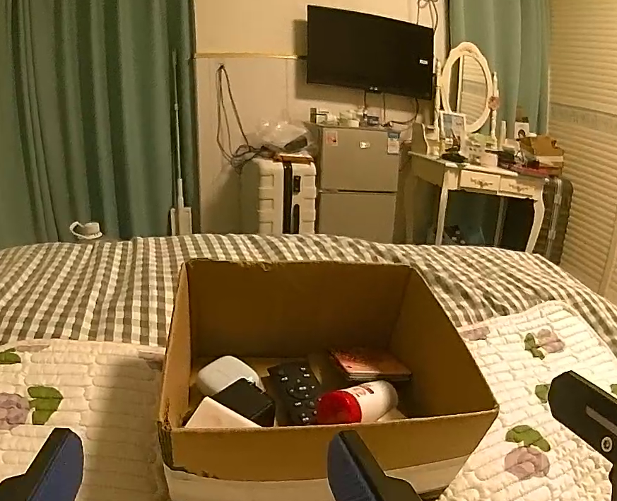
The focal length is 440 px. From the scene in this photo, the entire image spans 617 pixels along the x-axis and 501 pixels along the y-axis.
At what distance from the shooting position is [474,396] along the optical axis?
0.952 feet

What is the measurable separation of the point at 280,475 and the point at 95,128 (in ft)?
7.30

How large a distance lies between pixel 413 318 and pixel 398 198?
2.00 meters

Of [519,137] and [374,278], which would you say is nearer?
[374,278]

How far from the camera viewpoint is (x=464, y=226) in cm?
245.3

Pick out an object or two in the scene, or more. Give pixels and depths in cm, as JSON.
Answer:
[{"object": "red card holder", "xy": [368, 363], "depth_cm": 40.4}, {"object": "red cap", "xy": [350, 405], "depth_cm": 31.1}, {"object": "dressing table", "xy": [487, 181], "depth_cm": 211.1}, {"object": "open cardboard box", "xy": [445, 327], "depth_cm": 34.6}, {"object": "pale rounded case", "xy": [225, 369], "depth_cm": 37.0}, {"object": "white block", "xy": [219, 413], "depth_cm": 27.1}]

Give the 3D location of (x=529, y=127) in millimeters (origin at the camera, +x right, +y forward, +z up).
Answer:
(1469, 2514, 834)

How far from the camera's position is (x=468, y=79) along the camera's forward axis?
2336 millimetres

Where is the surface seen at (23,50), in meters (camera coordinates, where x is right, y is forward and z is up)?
(-1.354, 1.727, 1.115)

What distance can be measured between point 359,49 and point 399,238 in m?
1.05

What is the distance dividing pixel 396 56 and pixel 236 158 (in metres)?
1.06

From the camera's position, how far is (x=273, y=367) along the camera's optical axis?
397 millimetres

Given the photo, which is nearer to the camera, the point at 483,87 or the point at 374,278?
the point at 374,278

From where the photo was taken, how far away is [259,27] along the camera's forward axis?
2.08 meters

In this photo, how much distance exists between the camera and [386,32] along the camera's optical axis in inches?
85.01

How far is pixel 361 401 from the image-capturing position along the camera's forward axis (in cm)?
32.5

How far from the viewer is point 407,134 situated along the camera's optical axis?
2373 mm
